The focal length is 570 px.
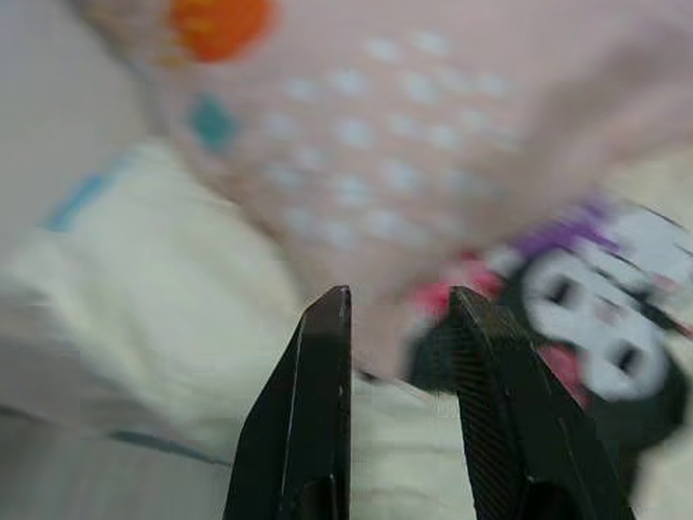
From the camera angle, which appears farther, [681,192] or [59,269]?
[681,192]

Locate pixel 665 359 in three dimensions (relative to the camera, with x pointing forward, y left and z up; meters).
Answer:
(0.362, -0.203, -0.063)

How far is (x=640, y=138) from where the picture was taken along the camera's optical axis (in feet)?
1.25

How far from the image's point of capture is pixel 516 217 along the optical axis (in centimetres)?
32.9

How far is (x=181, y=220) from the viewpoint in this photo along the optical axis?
323 mm

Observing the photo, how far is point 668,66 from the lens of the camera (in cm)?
37.2

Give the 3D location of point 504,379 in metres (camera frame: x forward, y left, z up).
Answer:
(0.082, -0.023, -0.017)

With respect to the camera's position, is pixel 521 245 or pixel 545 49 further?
pixel 521 245

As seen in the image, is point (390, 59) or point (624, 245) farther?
point (624, 245)

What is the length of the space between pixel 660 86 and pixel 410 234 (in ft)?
0.74

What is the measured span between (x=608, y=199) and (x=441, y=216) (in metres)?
0.17

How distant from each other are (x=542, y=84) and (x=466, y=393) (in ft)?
0.83

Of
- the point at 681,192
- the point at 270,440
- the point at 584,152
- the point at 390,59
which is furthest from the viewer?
the point at 681,192

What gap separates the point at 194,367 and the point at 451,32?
0.22m

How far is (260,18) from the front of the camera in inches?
11.51

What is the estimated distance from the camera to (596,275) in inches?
14.72

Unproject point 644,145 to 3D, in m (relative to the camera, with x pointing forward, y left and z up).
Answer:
(0.392, -0.209, 0.081)

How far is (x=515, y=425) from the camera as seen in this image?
75mm

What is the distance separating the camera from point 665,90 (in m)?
0.38

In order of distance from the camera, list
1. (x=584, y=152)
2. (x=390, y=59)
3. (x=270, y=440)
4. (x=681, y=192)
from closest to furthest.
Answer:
(x=270, y=440) → (x=390, y=59) → (x=584, y=152) → (x=681, y=192)

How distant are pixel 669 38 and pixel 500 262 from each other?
0.19m

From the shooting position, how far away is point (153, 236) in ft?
1.03

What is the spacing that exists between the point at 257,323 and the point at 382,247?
0.268ft
